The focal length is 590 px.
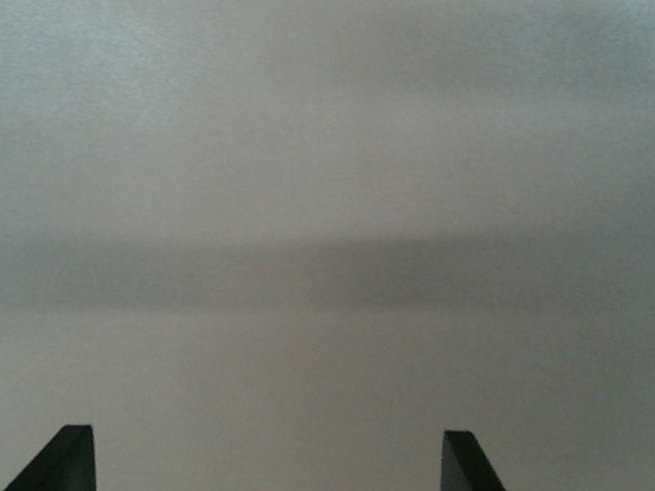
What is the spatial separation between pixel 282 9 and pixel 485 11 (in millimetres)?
82

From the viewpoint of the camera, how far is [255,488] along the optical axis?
1.005ft

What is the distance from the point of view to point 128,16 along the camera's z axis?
23.3 cm

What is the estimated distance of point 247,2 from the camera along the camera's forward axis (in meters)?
0.233

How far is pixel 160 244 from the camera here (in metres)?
0.263

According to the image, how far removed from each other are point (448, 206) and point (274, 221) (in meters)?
0.077

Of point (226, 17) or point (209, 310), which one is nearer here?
point (226, 17)

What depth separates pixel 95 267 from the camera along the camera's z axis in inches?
10.47

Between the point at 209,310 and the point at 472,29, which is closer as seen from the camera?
the point at 472,29

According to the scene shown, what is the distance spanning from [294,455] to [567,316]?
15.0 cm

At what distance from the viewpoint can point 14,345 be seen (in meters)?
0.277

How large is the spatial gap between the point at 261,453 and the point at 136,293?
0.341ft

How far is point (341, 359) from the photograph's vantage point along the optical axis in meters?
0.284

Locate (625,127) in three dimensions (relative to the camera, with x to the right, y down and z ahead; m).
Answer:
(0.127, -0.050, 0.253)

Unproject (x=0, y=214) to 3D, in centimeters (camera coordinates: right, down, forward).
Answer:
(-14.6, -1.4, 25.7)

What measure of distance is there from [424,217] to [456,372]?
80 mm

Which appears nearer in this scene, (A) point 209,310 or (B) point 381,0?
(B) point 381,0

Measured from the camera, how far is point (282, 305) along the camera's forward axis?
0.274m

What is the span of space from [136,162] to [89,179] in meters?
0.023

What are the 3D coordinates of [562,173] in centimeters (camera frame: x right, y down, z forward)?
(10.2, -3.2, 25.9)

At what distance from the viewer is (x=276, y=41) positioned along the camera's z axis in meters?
0.238
